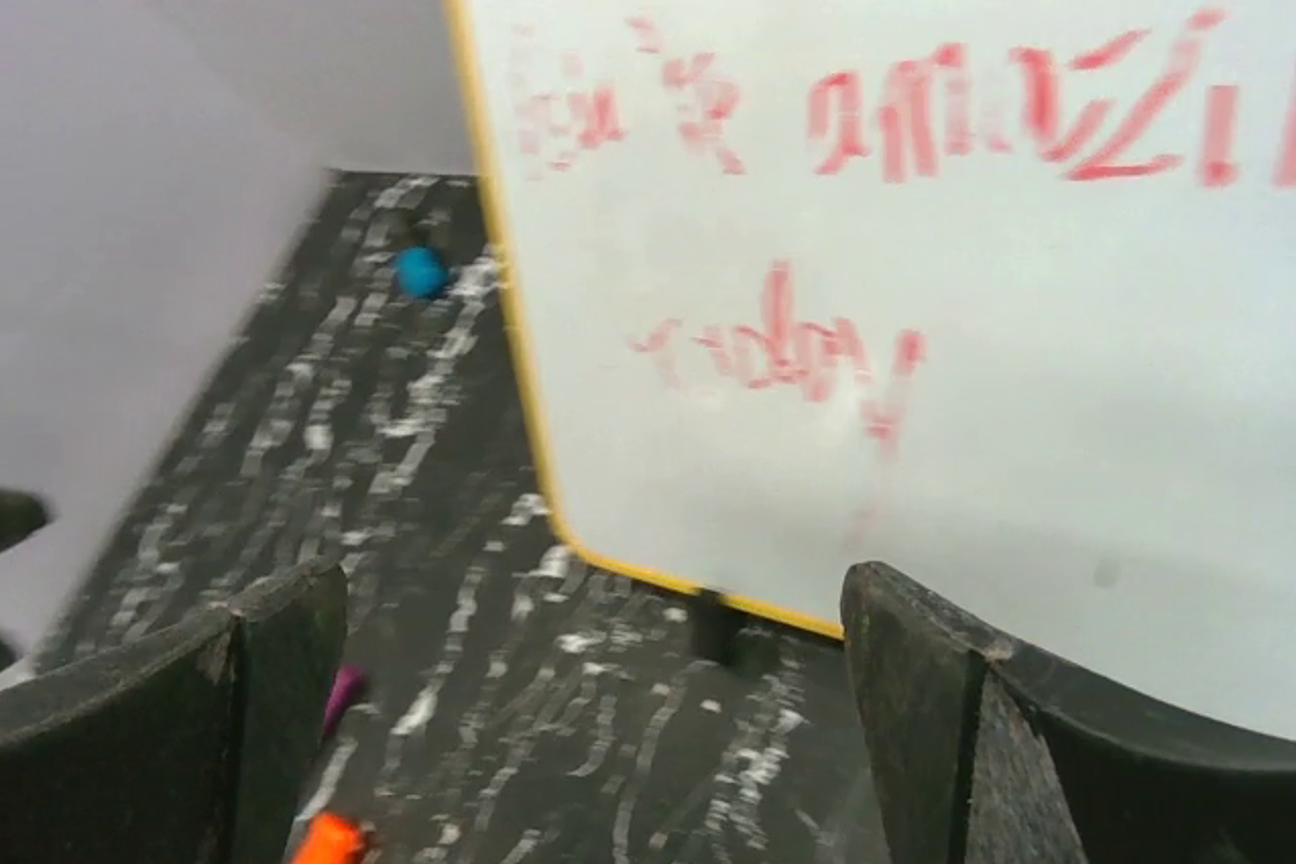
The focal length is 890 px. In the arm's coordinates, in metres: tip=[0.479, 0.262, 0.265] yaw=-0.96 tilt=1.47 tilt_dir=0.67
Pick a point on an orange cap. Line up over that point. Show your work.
Orange cap: at (332, 846)
Where the gripper would land: (923, 831)
Gap right in the image ~ -0.286 m
Gap up in the image ~ 0.020 m
Image right, in the arm's axes = (cos(yaw), sin(yaw)) = (cos(-0.96), sin(-0.96)) = (0.574, -0.819)
Image up, in the arm's axes = (-sin(yaw), cos(yaw)) = (0.819, 0.574)
Move = gap right * image right + gap up * image up = -0.286 * (0.574, -0.819) + 0.020 * (0.819, 0.574) = (-0.148, 0.246) m
Goal = tip + move = (0.479, 0.262) + (-0.148, 0.246) = (0.331, 0.508) m
Length of the move = sqrt((-0.148)**2 + 0.246**2) = 0.287 m
Already lined up (within 0.02 m)? 0.287 >= 0.02, so no
